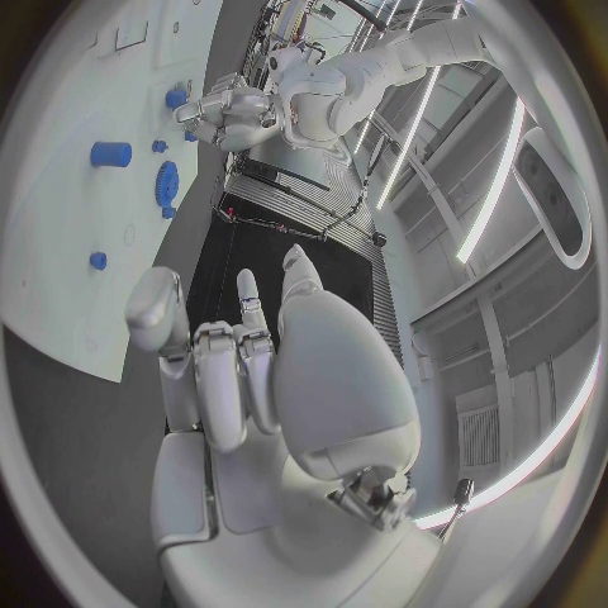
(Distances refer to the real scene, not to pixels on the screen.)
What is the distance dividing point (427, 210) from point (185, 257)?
3546 mm

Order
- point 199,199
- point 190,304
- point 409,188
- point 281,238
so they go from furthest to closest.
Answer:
point 409,188 → point 281,238 → point 190,304 → point 199,199

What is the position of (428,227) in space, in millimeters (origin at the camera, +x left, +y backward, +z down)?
(-2346, -2448, -1116)

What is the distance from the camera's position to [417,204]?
2608 millimetres

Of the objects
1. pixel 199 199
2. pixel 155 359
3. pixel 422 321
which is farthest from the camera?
pixel 422 321

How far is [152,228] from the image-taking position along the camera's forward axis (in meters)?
0.205

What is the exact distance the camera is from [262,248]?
102.8 centimetres

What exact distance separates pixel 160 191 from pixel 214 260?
75.9 centimetres

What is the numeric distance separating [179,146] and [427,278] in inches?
126.85

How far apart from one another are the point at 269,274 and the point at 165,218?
769 millimetres

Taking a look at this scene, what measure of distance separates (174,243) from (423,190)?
12.309 ft

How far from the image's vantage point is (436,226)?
7.592ft

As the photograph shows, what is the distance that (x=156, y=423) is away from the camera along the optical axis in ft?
1.064

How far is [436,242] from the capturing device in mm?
2351

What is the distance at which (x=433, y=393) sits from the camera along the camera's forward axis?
1802 millimetres

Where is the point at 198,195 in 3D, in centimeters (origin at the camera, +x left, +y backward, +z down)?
(29.2, -40.9, -25.3)

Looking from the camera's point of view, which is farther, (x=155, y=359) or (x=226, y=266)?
(x=226, y=266)

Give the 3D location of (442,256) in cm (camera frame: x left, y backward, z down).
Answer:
(-236.8, -218.8, -63.3)

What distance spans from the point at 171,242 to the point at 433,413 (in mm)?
2825

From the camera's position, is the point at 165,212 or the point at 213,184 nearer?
the point at 165,212

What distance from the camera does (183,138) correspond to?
0.681 feet

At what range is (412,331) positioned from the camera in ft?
6.464

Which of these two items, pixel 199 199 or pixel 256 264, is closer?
pixel 199 199
